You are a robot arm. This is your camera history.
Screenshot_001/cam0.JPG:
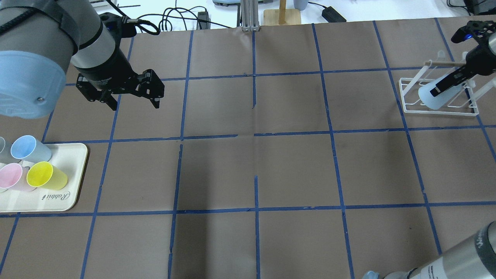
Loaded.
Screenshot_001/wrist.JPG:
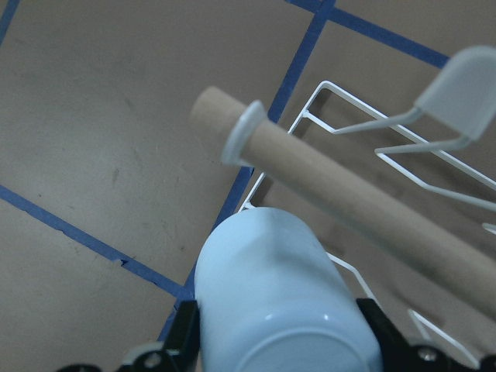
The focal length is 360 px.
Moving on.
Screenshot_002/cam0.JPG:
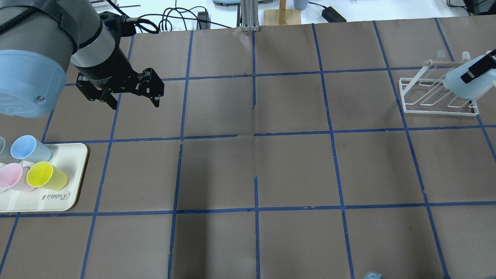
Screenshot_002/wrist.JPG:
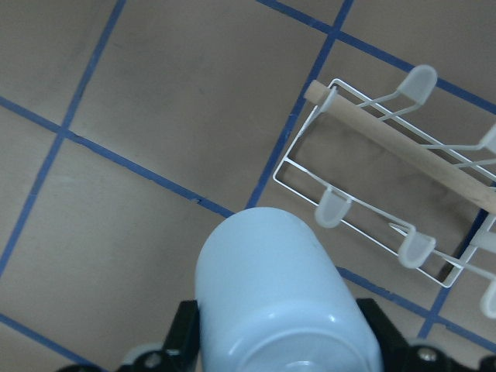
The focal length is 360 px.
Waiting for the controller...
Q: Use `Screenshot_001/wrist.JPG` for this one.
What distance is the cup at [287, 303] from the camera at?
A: It's 11.8 cm away.
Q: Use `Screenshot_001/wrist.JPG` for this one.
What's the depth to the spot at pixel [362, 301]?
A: Estimated at 14.8 cm.
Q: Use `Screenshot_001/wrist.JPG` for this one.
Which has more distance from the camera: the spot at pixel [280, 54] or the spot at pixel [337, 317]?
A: the spot at pixel [280, 54]
